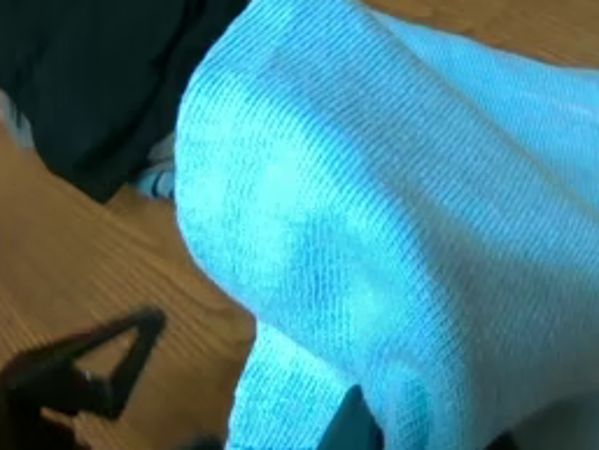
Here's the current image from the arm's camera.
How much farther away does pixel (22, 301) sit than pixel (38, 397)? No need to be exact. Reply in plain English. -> The range offset of pixel (22, 301) beyond pixel (38, 397) is 0.31 metres.
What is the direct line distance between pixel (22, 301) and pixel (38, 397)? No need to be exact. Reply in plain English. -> The distance of pixel (22, 301) from pixel (38, 397) is about 0.33 metres.
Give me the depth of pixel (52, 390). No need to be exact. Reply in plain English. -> The scene depth at pixel (52, 390) is 0.43 metres.
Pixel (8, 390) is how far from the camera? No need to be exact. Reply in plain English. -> The picture puts pixel (8, 390) at a depth of 0.41 metres.
